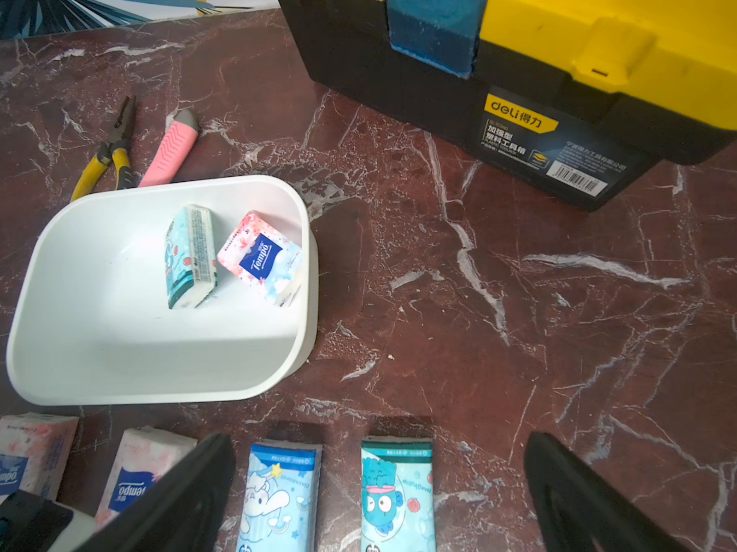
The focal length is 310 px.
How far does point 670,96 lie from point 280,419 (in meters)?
0.327

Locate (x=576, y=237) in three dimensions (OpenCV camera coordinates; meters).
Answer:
(0.188, -0.032, 0.274)

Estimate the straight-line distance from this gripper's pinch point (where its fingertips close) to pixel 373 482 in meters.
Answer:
0.157

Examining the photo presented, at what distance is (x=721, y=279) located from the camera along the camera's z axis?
24.8 centimetres

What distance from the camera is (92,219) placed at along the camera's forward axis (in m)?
0.294

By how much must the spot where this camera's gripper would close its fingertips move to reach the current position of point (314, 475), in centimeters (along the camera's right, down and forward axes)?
(-4.4, 9.2, 14.4)

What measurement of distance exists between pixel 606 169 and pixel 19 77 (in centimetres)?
71.7

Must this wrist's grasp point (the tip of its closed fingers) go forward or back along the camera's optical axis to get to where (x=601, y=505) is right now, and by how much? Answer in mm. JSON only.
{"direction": "back", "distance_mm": 31}

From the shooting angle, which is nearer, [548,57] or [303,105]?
[548,57]

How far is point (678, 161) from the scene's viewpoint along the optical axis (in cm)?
17.4

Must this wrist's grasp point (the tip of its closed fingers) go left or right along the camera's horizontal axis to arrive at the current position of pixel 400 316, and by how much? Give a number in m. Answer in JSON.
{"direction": "right", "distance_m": 0.025}

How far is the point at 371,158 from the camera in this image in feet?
1.067

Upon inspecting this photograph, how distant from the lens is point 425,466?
22.4 centimetres

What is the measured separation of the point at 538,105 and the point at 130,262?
1.306 feet

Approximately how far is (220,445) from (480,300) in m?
0.232

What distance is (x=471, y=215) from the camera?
294 millimetres

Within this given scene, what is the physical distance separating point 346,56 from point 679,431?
1.294ft

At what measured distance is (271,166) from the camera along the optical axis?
0.341 m

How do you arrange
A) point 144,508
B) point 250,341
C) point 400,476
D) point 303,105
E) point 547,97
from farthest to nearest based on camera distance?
point 303,105 > point 250,341 > point 400,476 > point 547,97 > point 144,508

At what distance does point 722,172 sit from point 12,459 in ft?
2.149

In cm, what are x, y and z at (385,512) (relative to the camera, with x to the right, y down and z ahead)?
(1.2, 15.5, 21.9)

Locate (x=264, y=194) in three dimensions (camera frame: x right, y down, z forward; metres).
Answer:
(-0.090, -0.066, 0.272)

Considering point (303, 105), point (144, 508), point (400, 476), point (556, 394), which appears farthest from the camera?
point (303, 105)

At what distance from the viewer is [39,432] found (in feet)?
0.895

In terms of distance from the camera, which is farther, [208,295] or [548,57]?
[208,295]

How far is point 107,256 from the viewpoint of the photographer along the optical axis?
0.324 metres
